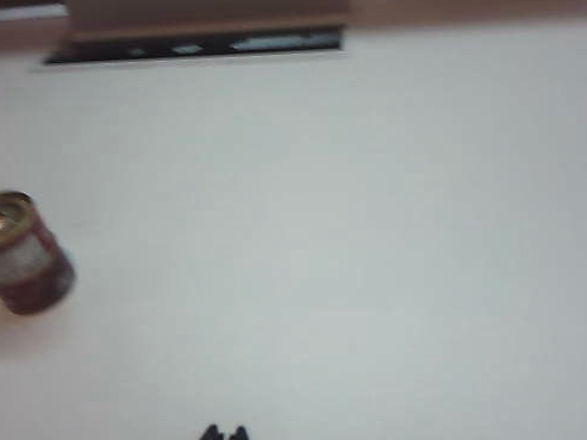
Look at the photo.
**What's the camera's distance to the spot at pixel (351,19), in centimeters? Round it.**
64 centimeters.

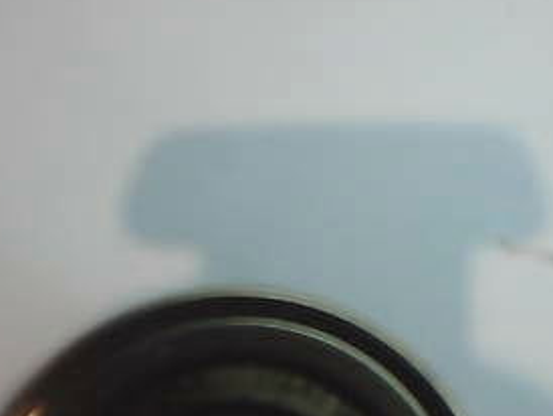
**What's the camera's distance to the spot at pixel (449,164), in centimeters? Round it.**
18 centimeters.

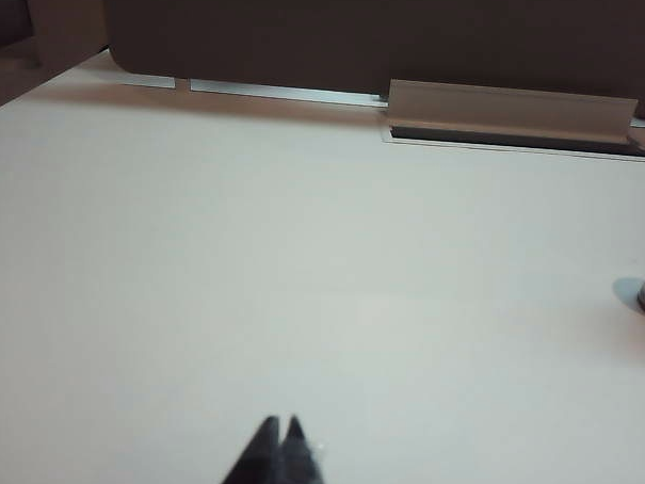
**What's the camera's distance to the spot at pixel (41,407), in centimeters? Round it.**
27 centimeters.

